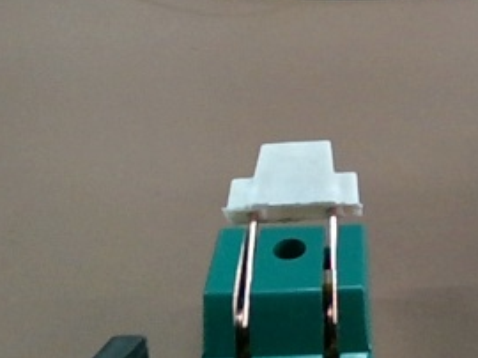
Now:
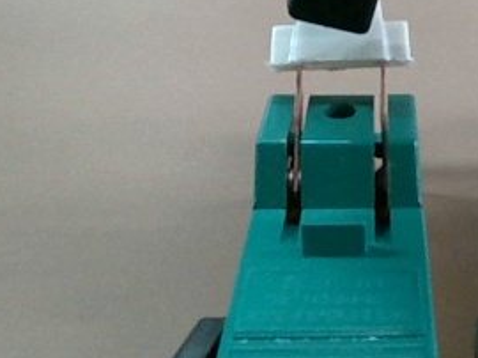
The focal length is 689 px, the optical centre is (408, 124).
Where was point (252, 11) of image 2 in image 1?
[213, 64]
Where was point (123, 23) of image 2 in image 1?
[77, 79]
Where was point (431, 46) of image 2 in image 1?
[392, 115]
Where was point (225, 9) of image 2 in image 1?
[184, 64]
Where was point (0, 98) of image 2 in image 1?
out of view
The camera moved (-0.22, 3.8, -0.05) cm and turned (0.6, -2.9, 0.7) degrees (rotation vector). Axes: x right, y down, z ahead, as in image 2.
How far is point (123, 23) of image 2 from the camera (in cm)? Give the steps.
Same point in image 1: (77, 79)
Lens distortion: small
Without the rotation = (77, 79) rotated by (-0.6, 2.9, -0.7) degrees = (119, 91)
Parallax in y = 91 - 23 = 68 px
Pixels from centre = 91 - 124 = -33 px
Depth = (focal length × move down - pixels from centre × move ahead) / parallax = (689 × 3.8 - (-33) × (-0.05)) / 68 = (2618.2 - 1.65) / 68 = 2616.55 / 68 = 38.5 cm
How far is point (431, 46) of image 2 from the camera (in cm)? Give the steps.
Same point in image 1: (392, 115)
Lens distortion: small
Without the rotation = (392, 115) rotated by (-0.6, 2.9, -0.7) degrees = (427, 122)
Parallax in y = 122 - 46 = 76 px
Pixels from centre = 122 - 124 = -2 px
Depth = (focal length × move down - pixels from centre × move ahead) / parallax = (689 × 3.8 - (-2) × (-0.05)) / 76 = (2618.2 - 0.1) / 76 = 2618.1 / 76 = 34.4 cm
